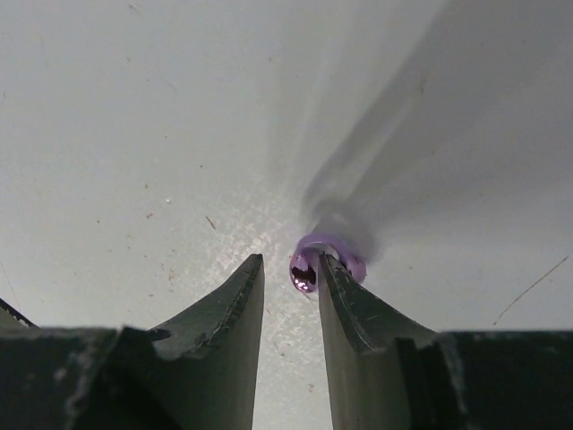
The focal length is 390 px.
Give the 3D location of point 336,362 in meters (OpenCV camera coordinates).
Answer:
(0.012, 0.036, 0.094)

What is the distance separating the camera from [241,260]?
0.183m

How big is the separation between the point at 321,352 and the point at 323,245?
0.067 m

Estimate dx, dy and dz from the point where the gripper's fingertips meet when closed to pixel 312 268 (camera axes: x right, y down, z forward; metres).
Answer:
(0.009, 0.004, 0.010)

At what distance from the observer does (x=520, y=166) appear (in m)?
0.112

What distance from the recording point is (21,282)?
30.2 cm

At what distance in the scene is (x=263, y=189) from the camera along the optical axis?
0.510ft

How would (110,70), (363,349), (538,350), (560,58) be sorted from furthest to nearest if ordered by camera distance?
(110,70)
(560,58)
(363,349)
(538,350)

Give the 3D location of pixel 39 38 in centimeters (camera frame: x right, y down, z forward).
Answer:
(-10.5, -7.5, 16.4)

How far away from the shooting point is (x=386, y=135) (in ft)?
0.406

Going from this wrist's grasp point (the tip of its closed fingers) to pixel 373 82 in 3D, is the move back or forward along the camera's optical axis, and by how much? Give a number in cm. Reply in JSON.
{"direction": "back", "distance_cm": 3.3}

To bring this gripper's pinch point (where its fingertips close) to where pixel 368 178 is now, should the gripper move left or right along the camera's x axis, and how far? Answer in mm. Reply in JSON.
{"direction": "right", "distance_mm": 27}

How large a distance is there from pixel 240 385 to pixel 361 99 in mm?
89

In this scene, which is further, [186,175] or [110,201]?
[110,201]

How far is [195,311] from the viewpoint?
9.0cm

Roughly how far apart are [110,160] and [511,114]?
0.548 ft

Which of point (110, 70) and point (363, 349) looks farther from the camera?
point (110, 70)

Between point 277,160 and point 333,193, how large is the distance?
2.4cm

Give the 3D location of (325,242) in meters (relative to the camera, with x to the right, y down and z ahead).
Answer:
(0.016, 0.011, 0.156)

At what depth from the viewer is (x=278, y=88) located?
0.428 feet

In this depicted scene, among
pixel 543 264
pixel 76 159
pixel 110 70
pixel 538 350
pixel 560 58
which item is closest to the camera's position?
pixel 538 350

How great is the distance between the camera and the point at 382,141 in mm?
125

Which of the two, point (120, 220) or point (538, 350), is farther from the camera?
point (120, 220)

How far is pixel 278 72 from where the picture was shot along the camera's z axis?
12.8cm

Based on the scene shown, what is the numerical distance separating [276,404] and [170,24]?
0.702ft

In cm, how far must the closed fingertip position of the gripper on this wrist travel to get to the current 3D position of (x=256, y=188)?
3.3
